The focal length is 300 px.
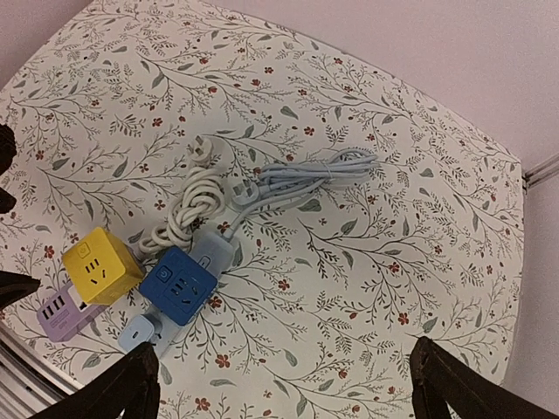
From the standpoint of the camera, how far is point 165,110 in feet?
1.394

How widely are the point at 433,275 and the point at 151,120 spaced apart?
494 millimetres

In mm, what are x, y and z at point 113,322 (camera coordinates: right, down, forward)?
(-209, 143, 312)

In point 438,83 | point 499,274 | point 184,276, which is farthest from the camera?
point 438,83

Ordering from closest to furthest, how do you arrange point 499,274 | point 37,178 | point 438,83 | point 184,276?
point 184,276 → point 37,178 → point 499,274 → point 438,83

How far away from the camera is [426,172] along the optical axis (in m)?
0.472

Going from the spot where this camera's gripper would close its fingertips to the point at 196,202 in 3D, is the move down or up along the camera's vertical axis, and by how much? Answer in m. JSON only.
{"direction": "up", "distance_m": 0.059}

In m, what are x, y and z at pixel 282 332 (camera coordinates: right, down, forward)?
(0.002, 0.154, 0.347)

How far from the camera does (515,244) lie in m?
0.463

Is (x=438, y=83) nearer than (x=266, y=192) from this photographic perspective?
No

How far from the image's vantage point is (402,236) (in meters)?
0.421

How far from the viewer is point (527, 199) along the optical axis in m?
0.527

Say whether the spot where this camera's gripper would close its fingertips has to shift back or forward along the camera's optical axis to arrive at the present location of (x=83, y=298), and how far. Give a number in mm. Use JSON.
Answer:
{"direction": "forward", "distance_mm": 145}

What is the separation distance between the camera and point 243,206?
1.234 feet

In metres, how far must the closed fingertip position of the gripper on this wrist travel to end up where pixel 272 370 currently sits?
0.278

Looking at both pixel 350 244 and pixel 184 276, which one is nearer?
pixel 184 276

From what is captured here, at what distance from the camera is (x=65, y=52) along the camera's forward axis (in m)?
0.436

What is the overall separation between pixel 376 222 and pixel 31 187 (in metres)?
0.529

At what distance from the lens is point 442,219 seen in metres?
0.445

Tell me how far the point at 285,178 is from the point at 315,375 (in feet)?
0.858

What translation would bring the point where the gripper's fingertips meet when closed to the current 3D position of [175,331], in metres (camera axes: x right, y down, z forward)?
(-0.119, 0.087, 0.209)

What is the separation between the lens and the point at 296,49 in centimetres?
51.9

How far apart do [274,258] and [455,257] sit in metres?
0.298

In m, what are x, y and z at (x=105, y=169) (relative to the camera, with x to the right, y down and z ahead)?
(-0.253, -0.055, 0.376)

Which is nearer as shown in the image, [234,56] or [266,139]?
[266,139]

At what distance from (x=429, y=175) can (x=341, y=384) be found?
1.188 feet

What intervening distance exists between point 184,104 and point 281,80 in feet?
0.556
